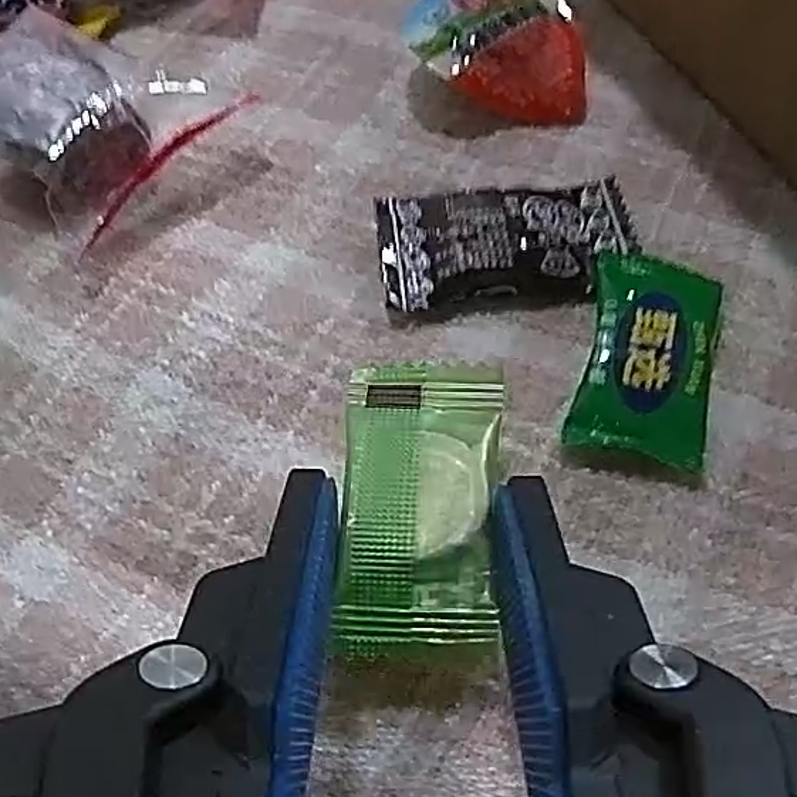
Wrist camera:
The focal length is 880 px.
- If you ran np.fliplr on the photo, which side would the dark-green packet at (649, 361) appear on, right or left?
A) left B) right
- A) left
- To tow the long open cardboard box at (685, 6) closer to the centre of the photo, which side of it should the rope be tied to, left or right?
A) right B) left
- B) left
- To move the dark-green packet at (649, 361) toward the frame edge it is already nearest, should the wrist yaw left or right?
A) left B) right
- A) left
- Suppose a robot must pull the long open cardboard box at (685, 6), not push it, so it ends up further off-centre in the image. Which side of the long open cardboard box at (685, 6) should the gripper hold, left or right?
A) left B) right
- B) right
